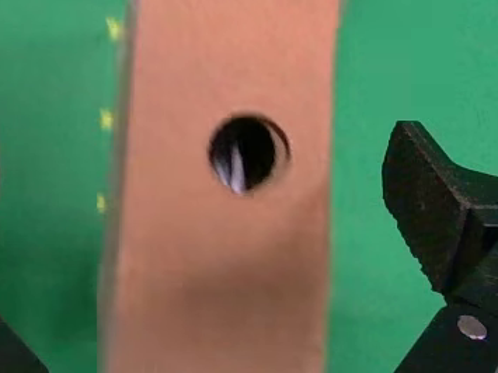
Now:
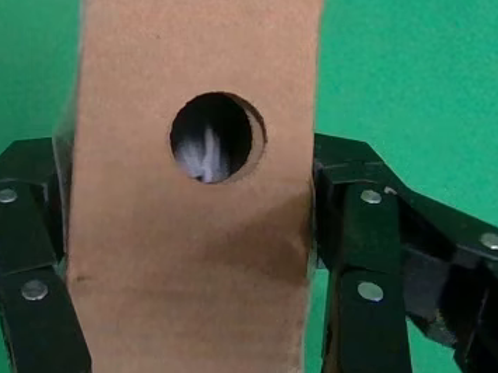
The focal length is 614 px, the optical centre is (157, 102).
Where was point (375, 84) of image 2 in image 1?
[340, 101]
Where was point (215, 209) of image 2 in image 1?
moved
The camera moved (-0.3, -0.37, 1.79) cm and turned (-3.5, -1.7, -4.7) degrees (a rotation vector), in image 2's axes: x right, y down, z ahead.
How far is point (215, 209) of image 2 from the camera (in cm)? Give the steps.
In image 1: it moved, so can't triangulate
Depth by eye: about 12.8 cm
